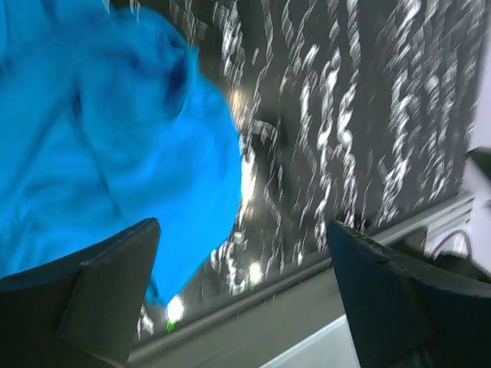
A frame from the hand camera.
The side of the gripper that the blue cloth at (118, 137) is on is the left.
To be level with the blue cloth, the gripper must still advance 11.6 cm.
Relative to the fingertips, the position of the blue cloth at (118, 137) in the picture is higher.
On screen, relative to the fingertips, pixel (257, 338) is lower.
